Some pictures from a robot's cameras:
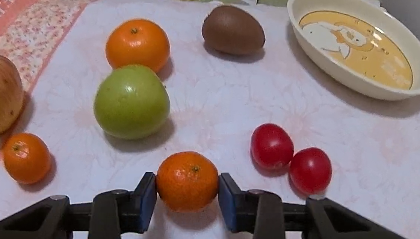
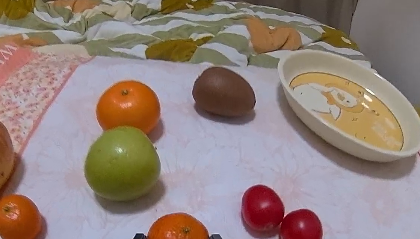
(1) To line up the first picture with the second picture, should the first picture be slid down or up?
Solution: down
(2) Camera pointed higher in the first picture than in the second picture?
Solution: no
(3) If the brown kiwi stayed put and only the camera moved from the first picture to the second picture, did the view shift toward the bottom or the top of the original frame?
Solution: the top
